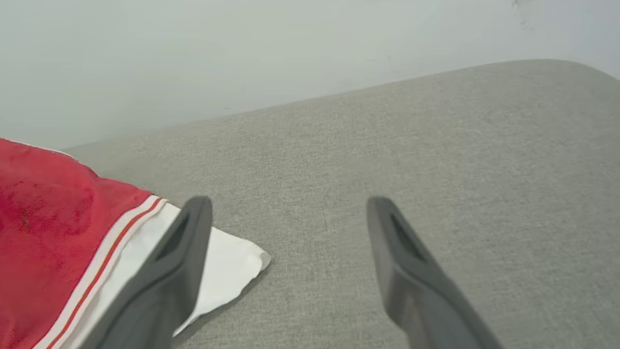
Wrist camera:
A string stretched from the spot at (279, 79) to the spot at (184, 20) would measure 166 mm.
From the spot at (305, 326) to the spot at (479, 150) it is 210 mm.
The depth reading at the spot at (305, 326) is 227 mm.
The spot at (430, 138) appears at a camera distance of 357 mm.
